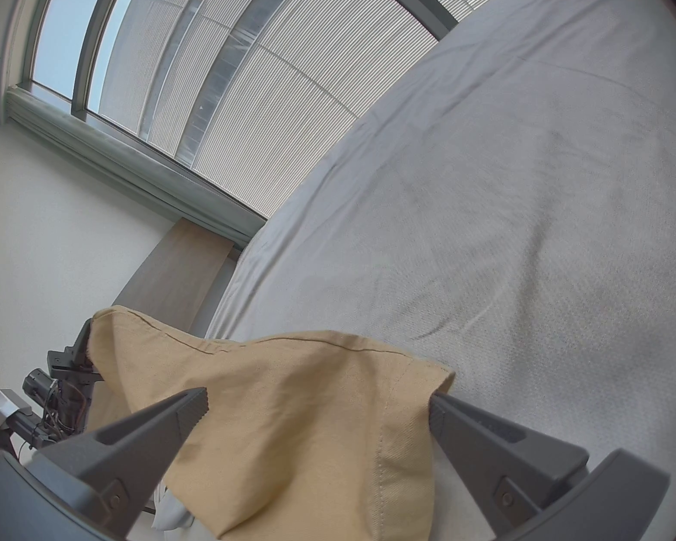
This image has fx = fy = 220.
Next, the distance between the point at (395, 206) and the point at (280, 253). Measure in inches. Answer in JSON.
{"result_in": 16}
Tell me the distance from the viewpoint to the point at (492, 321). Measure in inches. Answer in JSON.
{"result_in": 5}
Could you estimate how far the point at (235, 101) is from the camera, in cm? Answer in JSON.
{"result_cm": 89}
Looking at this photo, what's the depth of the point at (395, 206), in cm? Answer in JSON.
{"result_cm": 28}
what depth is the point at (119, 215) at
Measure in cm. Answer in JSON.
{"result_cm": 96}
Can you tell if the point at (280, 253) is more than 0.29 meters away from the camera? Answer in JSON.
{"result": true}
